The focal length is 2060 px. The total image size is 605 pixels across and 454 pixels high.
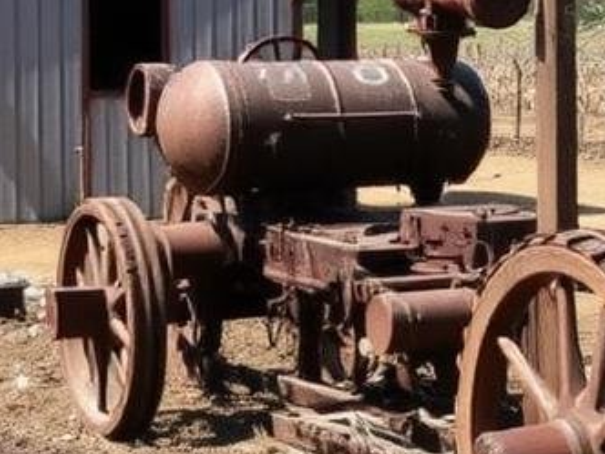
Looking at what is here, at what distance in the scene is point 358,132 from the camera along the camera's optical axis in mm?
9381

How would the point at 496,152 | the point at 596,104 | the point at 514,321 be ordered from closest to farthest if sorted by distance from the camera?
1. the point at 514,321
2. the point at 496,152
3. the point at 596,104

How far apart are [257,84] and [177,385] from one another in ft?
5.60

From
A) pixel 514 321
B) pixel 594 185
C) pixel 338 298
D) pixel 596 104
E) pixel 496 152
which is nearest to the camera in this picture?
pixel 514 321

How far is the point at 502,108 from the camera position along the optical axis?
117ft

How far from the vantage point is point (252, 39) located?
19532 millimetres

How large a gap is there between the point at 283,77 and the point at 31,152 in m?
9.65

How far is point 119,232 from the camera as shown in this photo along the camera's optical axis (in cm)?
917

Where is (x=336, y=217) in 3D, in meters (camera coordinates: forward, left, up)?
(9.54, -0.16, 0.04)

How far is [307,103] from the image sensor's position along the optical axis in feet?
30.8

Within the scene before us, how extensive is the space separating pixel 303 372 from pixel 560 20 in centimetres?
340

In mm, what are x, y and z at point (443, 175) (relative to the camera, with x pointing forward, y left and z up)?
(9667, -660, 239)

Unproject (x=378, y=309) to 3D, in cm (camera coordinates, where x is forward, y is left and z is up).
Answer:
(798, -29, -32)

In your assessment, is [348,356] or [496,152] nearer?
[348,356]

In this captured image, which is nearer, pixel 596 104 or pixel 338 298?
pixel 338 298

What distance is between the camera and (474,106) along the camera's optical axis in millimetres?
9587

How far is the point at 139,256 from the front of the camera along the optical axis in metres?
8.97

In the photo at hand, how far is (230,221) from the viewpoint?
9611 mm

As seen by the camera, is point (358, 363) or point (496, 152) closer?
point (358, 363)

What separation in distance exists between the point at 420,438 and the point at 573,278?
3.08 metres

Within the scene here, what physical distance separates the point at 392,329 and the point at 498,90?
1087 inches

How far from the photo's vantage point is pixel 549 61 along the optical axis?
627 cm

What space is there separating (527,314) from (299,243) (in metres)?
3.24
